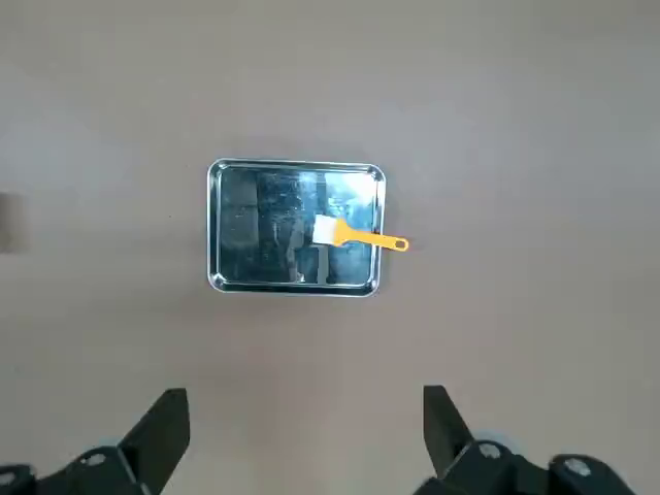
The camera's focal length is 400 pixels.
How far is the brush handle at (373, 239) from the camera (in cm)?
62.8
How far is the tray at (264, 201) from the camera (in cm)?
62.3
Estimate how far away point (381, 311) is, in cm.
64.6
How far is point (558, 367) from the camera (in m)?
0.663
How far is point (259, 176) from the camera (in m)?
0.609
